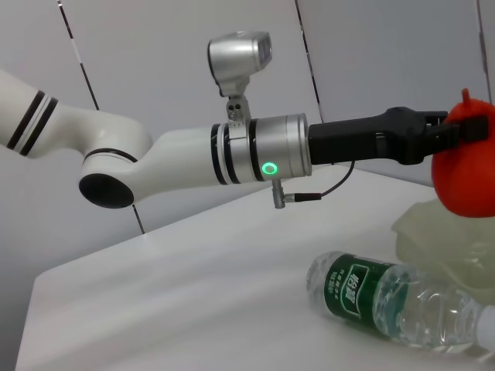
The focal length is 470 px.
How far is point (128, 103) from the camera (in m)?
0.842
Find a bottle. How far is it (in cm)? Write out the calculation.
Position in the image: (421, 311)
Endpoints: (391, 338), (416, 269)
Apparent span = √((416 - 391)² + (338 - 269)²) = 73 px
True span ≈ 5.9 cm
Depth = focal length · true span / apparent span = 470 · 5.9 / 73 = 38.0 cm
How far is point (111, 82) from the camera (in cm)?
82.6
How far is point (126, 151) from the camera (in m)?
0.449
